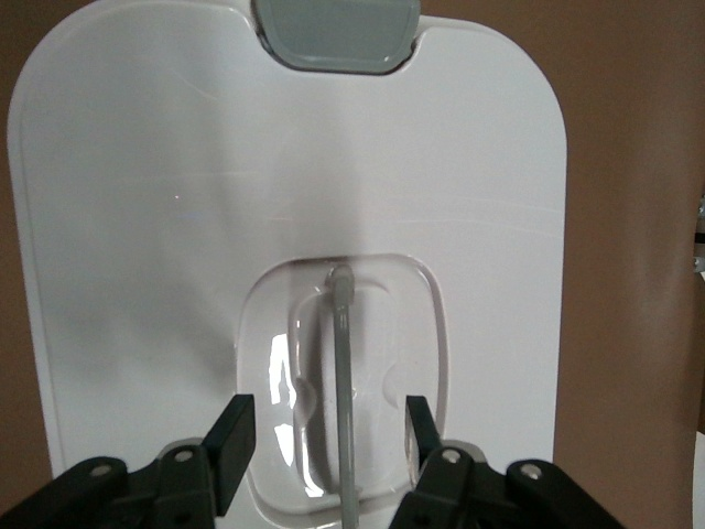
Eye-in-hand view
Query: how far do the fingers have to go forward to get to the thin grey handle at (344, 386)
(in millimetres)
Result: Approximately 22 mm
